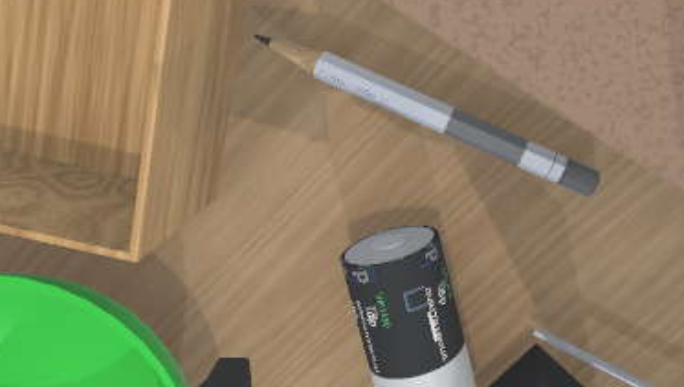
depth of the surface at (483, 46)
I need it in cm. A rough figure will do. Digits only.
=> 15
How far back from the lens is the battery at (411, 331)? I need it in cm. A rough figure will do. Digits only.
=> 24
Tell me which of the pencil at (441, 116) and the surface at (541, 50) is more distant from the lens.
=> pencil at (441, 116)
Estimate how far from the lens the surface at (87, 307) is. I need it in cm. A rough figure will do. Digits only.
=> 25
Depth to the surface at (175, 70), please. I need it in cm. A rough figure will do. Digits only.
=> 21
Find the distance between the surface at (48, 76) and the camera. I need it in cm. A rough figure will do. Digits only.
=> 27
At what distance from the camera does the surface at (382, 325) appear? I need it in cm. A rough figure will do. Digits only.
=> 24
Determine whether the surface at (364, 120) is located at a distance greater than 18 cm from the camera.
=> yes
